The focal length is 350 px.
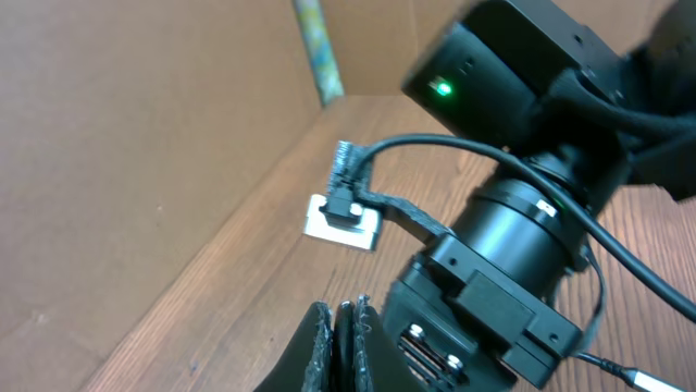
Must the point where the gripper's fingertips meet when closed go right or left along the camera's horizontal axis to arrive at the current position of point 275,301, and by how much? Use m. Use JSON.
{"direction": "left", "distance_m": 0.103}

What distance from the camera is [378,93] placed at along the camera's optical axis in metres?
0.881

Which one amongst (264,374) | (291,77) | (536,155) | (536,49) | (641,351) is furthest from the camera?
(291,77)

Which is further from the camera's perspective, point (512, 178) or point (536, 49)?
point (512, 178)

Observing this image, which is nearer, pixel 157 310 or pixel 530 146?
pixel 530 146

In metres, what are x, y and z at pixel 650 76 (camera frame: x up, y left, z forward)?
(0.049, -0.123, 0.143)

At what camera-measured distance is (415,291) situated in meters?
0.163

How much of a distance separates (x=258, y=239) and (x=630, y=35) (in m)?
0.705

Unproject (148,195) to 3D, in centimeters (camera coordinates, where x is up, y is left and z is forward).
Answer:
(0.2, 30.0, 52.6)

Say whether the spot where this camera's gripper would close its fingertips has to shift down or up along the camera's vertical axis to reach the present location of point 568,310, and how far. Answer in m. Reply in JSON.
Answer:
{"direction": "down", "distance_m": 0.094}

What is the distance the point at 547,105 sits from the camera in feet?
0.507

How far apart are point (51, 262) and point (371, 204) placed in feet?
1.501

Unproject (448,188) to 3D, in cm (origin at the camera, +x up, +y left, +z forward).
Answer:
(1.3, -16.3, 58.2)

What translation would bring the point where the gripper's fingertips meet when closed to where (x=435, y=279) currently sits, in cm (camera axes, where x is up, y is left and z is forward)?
(-0.4, -4.0, 6.5)

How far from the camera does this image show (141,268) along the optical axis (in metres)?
0.528

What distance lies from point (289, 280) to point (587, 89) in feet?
1.480

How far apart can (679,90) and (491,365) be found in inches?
5.04

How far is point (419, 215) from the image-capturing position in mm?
174

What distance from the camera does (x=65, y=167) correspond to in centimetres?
43.1

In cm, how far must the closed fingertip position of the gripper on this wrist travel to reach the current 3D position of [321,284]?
41.8

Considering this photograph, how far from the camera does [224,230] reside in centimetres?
63.8

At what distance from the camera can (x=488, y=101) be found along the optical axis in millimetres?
163

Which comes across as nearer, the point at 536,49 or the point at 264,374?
the point at 536,49

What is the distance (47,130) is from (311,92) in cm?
53.7

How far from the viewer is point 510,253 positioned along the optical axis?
0.519ft

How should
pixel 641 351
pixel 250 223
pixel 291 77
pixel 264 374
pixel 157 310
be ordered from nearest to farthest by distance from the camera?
pixel 641 351
pixel 264 374
pixel 157 310
pixel 250 223
pixel 291 77

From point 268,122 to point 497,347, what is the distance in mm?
661
